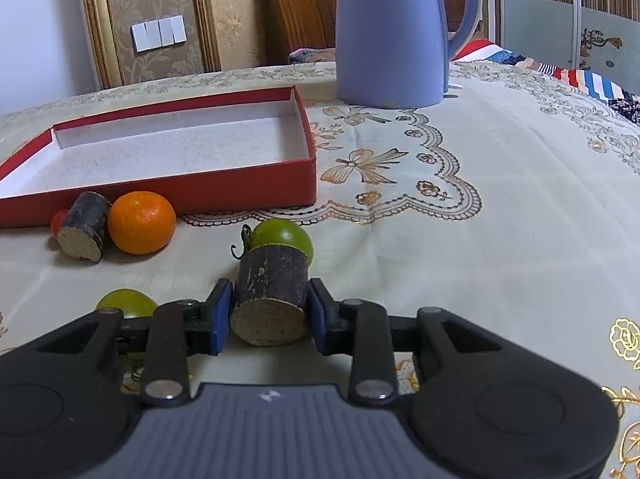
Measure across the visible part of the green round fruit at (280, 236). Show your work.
True size ≈ 2.9 cm
Edge pixels: (253, 229), (312, 246)
Size in pixels = √((312 - 253)² + (246 - 229)²) = 61 px
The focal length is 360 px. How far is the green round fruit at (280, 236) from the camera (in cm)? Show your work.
Depth = focal length · true size / size in pixels = 360 · 2.9 / 61 = 17.1 cm
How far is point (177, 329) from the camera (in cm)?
8.0
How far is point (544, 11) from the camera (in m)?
2.180
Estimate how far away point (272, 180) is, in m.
0.230
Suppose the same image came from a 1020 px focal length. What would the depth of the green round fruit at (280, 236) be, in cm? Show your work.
Depth = focal length · true size / size in pixels = 1020 · 2.9 / 61 = 48.5 cm
